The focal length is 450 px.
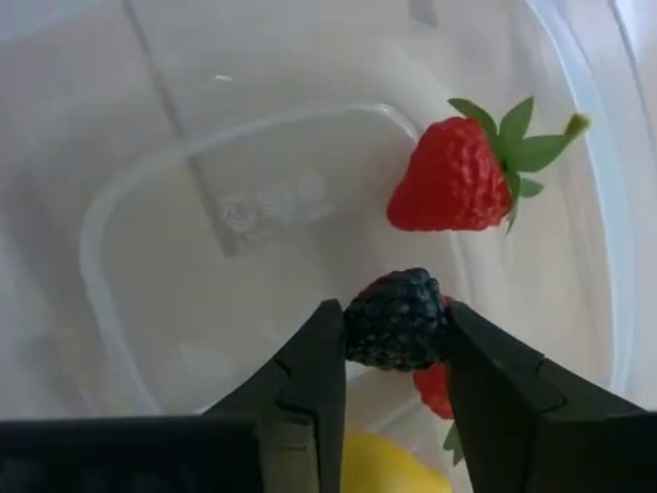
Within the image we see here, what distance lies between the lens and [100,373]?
0.123m

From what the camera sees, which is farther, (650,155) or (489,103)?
(650,155)

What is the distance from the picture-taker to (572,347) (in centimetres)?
17.9

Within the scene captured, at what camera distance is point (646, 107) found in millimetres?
174

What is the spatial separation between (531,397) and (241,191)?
0.306 feet

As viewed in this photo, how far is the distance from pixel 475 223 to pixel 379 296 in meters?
0.036

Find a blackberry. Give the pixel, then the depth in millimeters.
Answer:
(396,319), 96 millimeters

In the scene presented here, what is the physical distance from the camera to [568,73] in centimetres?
15.8

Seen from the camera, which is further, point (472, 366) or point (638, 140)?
point (638, 140)

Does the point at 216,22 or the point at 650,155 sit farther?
the point at 650,155

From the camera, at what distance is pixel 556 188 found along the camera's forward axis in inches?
6.45

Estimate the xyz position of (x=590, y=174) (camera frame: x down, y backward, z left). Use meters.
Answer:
(-0.029, -0.169, -0.104)

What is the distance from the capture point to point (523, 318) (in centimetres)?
16.7

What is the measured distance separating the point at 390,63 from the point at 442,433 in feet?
0.423

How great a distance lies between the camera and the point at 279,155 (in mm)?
130

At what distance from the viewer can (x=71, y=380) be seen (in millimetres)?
121

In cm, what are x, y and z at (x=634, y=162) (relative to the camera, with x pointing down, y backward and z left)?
(-3.5, -17.6, -12.8)

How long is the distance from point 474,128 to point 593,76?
87 millimetres
